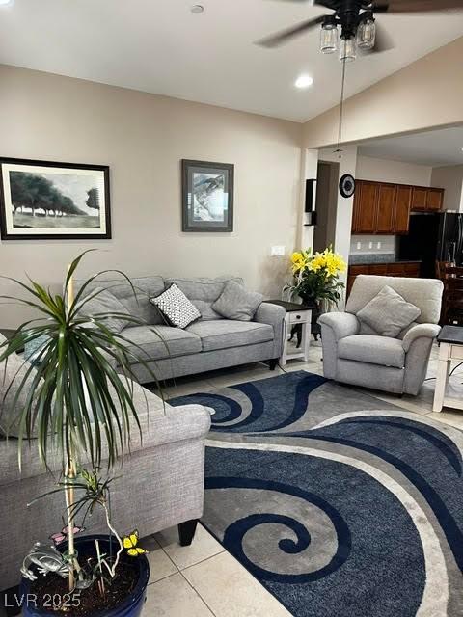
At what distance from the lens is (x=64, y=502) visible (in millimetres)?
1714

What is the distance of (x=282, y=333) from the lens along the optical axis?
464cm

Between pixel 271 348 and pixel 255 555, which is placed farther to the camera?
pixel 271 348

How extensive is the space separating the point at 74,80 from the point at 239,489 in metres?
3.61

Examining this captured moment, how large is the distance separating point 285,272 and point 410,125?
218 centimetres

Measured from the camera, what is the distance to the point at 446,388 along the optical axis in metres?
3.96

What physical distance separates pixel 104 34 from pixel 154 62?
573 mm

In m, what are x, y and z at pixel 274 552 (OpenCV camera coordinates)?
(0.20, 1.12, 2.08)

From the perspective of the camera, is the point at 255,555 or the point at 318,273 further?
the point at 318,273

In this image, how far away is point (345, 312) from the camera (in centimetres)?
458

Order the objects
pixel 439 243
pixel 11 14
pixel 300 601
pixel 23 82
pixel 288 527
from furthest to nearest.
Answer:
pixel 439 243, pixel 23 82, pixel 11 14, pixel 288 527, pixel 300 601

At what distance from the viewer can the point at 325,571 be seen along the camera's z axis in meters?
1.97

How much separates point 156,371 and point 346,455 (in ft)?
5.46

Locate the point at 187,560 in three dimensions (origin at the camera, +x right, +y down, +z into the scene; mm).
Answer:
(-196, 1126, 2023)

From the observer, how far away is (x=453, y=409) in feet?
12.4

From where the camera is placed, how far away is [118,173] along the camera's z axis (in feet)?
14.2

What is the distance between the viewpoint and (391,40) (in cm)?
381

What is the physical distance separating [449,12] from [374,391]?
9.95 feet

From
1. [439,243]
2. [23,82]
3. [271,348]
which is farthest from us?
[439,243]

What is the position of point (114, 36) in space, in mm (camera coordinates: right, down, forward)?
(-883, -2053, 3416)

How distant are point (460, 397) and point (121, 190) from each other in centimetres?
361

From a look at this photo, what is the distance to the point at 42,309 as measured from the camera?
1.24m

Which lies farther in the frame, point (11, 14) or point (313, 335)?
point (313, 335)
